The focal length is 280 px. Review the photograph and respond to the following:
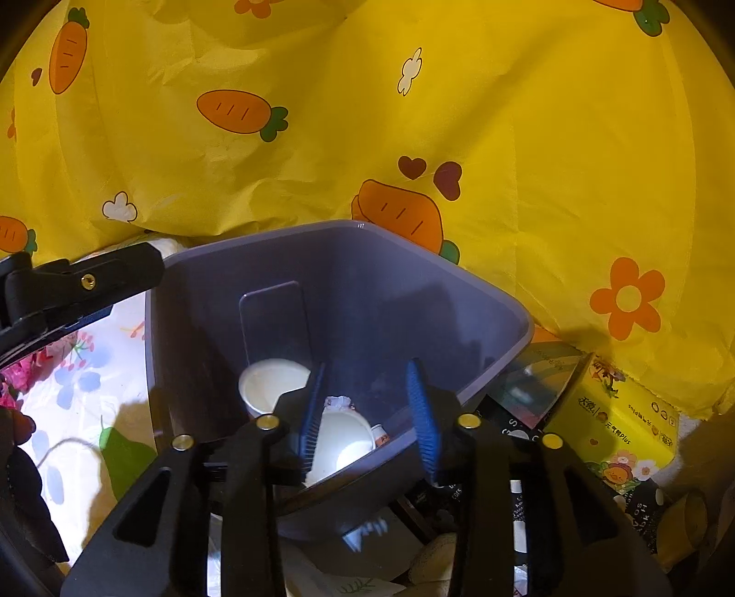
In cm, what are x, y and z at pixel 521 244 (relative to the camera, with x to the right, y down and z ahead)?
(17.2, -6.3, 27.4)

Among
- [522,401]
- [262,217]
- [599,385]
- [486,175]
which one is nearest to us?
[599,385]

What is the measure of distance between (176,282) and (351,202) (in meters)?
0.299

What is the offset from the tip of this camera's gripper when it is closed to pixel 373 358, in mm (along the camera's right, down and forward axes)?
(9, 34, 212)

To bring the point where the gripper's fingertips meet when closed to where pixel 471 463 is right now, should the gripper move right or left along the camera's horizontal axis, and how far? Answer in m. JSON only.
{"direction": "right", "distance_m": 0.027}

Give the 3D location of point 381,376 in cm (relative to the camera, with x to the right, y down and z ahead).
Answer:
(1.9, 9.1, 33.4)

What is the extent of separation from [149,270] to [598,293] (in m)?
0.337

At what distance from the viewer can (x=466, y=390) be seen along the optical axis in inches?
4.72

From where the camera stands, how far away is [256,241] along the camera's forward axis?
0.255 metres

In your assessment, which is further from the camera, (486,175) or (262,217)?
(262,217)

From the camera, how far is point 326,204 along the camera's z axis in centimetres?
51.7

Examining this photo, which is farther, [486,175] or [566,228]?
[486,175]

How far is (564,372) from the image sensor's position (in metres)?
0.221

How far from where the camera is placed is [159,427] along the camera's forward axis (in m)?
0.083

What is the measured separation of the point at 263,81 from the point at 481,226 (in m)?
0.416

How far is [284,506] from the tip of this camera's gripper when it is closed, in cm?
7.1

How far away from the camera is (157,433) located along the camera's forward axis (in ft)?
0.263

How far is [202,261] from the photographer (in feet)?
0.751

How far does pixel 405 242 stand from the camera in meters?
0.268

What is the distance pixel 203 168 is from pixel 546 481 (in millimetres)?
550

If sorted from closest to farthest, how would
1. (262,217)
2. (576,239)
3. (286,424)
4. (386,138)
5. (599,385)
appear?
(286,424) → (599,385) → (576,239) → (386,138) → (262,217)

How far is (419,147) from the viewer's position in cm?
30.3

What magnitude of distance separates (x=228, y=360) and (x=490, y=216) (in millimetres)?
339

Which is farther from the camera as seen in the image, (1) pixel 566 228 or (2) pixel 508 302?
(1) pixel 566 228

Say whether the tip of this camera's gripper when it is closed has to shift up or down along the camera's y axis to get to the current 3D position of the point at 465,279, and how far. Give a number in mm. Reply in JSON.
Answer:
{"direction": "up", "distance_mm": 54}

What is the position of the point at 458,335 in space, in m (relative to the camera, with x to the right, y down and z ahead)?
(0.080, 0.029, 0.236)

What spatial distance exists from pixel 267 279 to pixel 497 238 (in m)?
0.261
